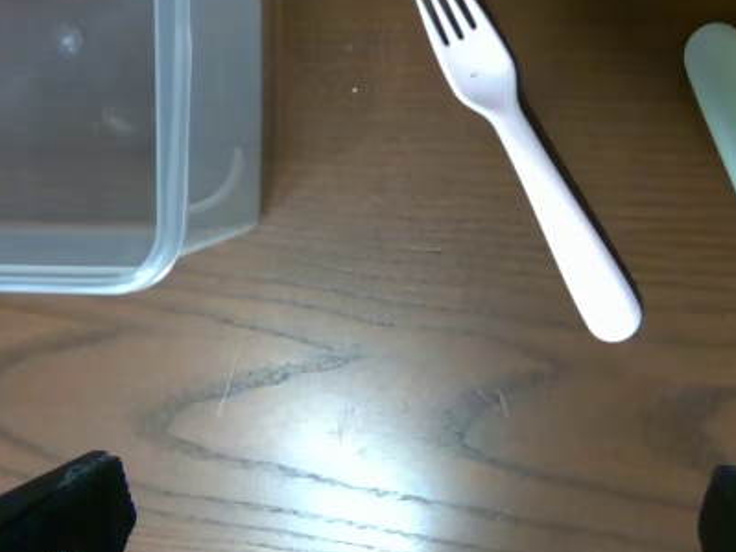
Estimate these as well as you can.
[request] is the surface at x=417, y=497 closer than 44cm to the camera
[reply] Yep
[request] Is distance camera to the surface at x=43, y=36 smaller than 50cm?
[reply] Yep
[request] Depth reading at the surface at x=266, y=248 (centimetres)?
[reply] Approx. 26.6cm
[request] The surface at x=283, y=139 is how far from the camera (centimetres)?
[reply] Approx. 25.8cm
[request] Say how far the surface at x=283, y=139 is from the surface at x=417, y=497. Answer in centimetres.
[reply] Approx. 16.9cm
